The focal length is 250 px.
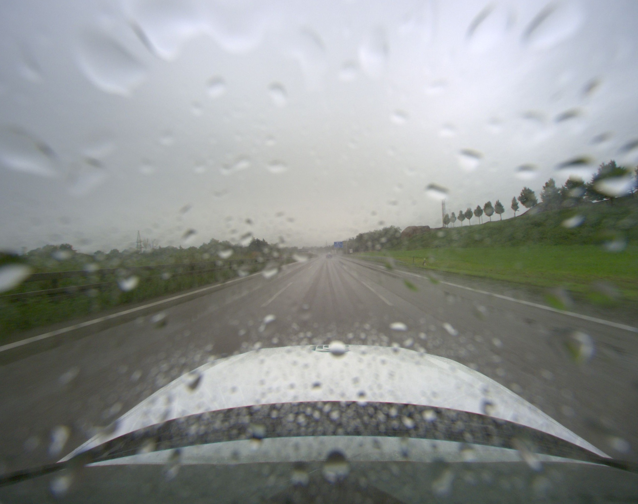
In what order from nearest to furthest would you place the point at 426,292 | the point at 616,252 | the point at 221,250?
the point at 426,292, the point at 221,250, the point at 616,252

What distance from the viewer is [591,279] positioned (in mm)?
11055

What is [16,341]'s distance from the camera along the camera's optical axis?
5.23 metres

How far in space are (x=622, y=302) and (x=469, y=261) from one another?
1837 cm

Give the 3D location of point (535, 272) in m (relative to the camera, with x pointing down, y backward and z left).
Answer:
(1.20, -14.57, -13.17)

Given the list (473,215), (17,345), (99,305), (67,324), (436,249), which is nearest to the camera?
(17,345)

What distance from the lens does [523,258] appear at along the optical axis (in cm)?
2160

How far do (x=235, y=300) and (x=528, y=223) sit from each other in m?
50.2

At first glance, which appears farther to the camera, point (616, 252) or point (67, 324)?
point (616, 252)

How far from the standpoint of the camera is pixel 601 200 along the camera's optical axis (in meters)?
35.5

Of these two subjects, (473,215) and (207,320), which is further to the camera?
(473,215)

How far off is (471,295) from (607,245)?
2845 cm

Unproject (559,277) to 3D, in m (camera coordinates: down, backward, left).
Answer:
(1.29, -12.45, -12.53)

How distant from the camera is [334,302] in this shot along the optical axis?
7.66 meters

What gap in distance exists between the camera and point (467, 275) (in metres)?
15.4

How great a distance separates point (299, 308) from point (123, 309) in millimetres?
5579

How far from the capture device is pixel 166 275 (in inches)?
415

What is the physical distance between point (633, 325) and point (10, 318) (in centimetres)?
1241

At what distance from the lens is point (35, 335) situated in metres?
5.43

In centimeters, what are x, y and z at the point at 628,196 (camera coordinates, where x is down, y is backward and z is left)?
(-723, -3131, -4087)

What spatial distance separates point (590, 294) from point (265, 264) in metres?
23.1

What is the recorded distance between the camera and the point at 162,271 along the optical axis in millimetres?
10690

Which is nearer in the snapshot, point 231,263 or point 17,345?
point 17,345
